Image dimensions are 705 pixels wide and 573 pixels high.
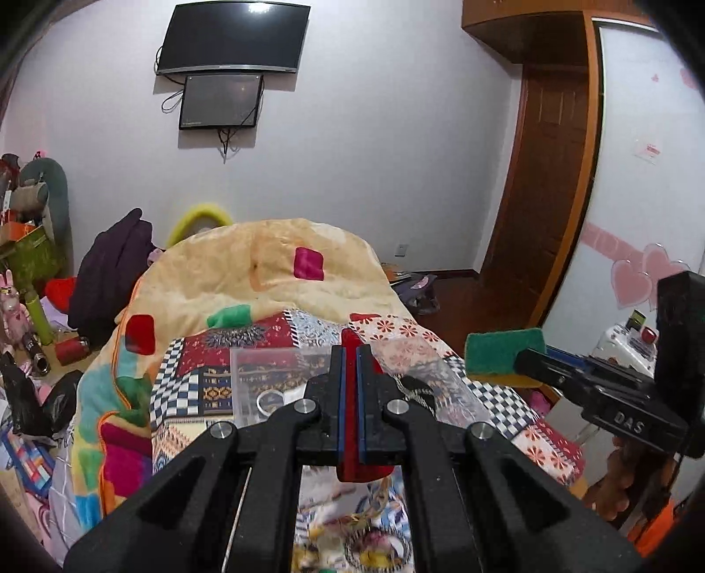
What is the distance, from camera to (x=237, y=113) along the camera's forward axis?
1011mm

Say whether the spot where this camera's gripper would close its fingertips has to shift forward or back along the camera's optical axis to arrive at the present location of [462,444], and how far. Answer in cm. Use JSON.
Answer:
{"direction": "back", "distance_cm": 6.8}

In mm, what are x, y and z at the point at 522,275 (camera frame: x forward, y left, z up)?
(1785, -1300, 72)

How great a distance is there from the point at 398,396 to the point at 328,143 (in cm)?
149.5

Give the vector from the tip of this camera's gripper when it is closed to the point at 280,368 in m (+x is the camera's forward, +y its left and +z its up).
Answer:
(0.176, 0.087, -0.065)

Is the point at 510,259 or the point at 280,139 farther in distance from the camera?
the point at 510,259

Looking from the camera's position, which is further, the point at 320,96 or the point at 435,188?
the point at 435,188

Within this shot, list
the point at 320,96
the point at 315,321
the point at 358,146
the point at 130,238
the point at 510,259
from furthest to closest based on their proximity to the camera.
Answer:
the point at 510,259 → the point at 358,146 → the point at 320,96 → the point at 130,238 → the point at 315,321

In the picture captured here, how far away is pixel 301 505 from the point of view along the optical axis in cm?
19.2

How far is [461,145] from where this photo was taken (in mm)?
1639

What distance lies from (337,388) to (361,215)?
5.305ft

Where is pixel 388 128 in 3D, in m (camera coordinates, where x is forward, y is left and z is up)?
(1.409, -0.212, 0.926)

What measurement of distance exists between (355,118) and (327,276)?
1085mm

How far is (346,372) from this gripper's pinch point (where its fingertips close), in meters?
0.027

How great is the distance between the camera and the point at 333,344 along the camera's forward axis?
1.571 feet

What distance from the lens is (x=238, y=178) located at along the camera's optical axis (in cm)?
124.1

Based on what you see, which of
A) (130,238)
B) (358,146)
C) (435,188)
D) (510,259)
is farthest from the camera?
(510,259)

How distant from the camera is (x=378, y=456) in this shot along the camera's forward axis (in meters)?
0.065

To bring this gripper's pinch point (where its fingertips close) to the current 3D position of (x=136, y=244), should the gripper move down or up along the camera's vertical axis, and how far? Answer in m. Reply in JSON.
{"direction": "up", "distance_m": 0.152}

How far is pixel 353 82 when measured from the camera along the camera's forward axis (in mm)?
1190

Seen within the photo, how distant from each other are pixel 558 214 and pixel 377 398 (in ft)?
6.662

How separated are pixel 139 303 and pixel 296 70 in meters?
1.225

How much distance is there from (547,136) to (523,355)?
215.8cm

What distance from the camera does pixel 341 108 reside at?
4.108ft

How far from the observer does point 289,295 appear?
595 millimetres

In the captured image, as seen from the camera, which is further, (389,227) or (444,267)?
(444,267)

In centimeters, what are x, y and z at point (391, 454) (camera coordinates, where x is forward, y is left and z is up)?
(6.4, -1.1, -4.7)
